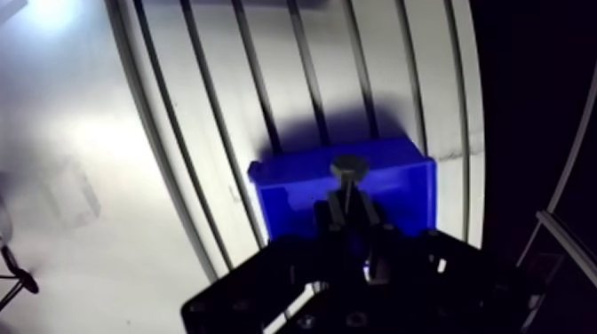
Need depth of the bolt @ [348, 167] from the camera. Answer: 0.168 m
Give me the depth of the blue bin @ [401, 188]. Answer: 0.358 m
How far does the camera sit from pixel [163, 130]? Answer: 0.352 m
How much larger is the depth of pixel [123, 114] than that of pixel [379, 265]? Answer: 0.202 m
